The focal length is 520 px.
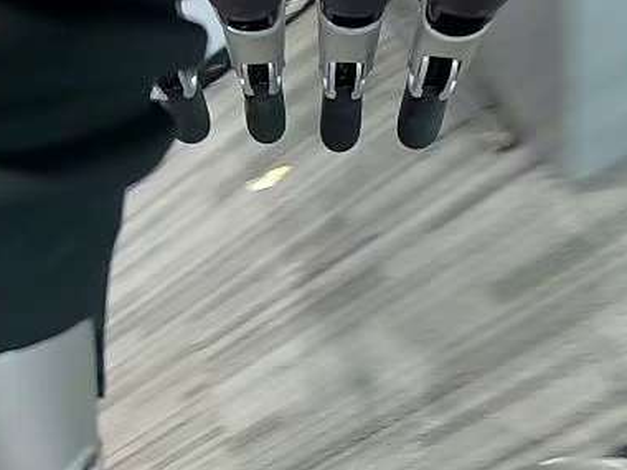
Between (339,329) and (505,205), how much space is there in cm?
27.1

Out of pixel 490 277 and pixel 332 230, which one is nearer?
pixel 490 277

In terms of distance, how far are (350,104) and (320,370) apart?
573mm

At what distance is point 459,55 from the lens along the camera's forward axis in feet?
0.46

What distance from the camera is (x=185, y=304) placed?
857 mm

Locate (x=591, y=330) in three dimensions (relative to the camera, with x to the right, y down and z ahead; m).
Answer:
(0.305, 0.106, 0.580)

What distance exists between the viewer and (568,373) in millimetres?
575

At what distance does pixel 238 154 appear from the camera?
910 mm

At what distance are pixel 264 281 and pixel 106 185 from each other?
737 millimetres

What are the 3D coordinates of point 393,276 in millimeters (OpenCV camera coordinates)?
(109, 57, 709)

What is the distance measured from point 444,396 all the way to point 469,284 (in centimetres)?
14.2

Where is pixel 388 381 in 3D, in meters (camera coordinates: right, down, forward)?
(0.096, 0.188, 0.661)

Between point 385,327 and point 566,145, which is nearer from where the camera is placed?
point 566,145

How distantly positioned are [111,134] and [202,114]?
0.361 feet

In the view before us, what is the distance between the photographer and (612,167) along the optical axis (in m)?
0.63

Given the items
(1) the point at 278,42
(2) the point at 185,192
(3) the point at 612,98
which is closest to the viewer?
(1) the point at 278,42

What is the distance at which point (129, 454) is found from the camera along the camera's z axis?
0.81 m

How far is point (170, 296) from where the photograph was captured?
87.6cm

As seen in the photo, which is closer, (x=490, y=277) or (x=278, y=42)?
(x=278, y=42)

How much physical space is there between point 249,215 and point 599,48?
0.55 m

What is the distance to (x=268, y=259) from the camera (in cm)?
81.0

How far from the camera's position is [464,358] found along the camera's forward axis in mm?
629

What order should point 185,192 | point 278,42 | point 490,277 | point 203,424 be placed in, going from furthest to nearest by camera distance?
point 185,192 > point 203,424 > point 490,277 > point 278,42
